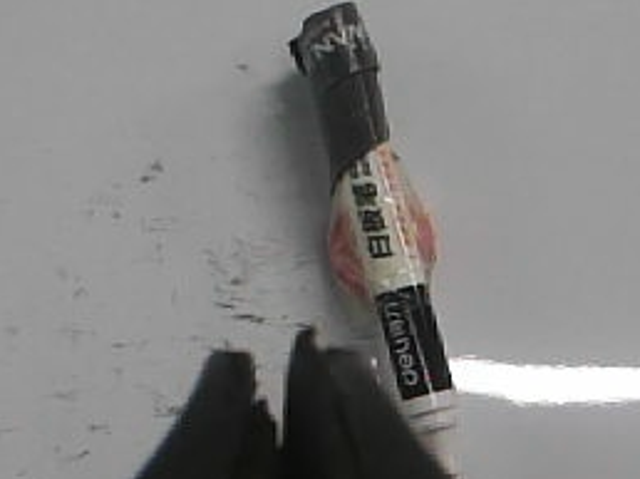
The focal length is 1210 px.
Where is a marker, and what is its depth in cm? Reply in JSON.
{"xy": [380, 227], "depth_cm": 31.9}
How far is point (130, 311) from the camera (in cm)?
34.0
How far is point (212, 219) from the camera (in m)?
0.346
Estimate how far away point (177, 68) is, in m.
0.356
